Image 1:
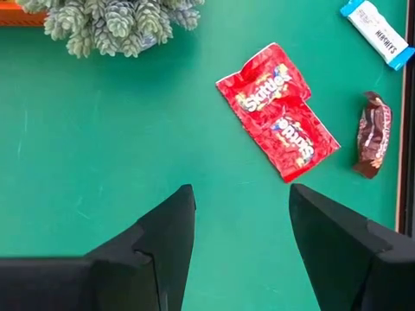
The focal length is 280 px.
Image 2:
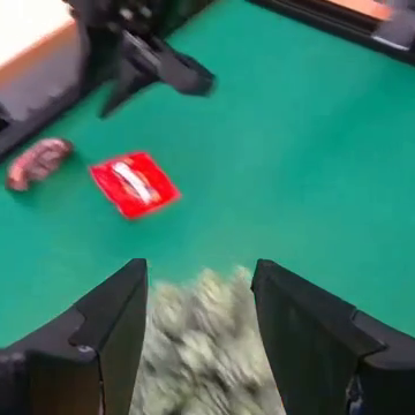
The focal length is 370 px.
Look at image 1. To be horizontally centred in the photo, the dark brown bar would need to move left.
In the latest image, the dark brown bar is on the left.
